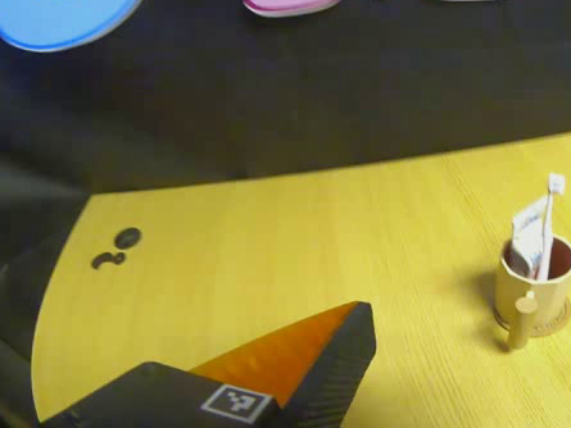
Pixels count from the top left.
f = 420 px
Compare the yellow wood-grain desktop at [240, 260] with the white toothpaste tube at [530, 237]: which one is closer to the camera? Answer: white toothpaste tube
How far does the short knob-ended handle at [520, 309] lie from the point of view of this shot? I need it in cm. Digits only. Answer: 31.0
Now find how far the short knob-ended handle at [520, 309] is from the yellow wood-grain desktop at [240, 260]. I need it in cm. Digits only. Answer: 37.3
In three-dimensional space, how far apart are the point at [326, 40] and the point at [196, 42]? I need it in cm. Digits only. Answer: 17.3
What's the range from the camera to the point at [196, 42]? I need it in cm. Digits only. Answer: 48.8
Next, the distance between the white toothpaste tube at [530, 237] and the point at [403, 141]. I need it in cm. Digits only. Answer: 34.4
What distance is the point at [375, 376] from the camera at? I need it in cm. Digits only. Answer: 39.6
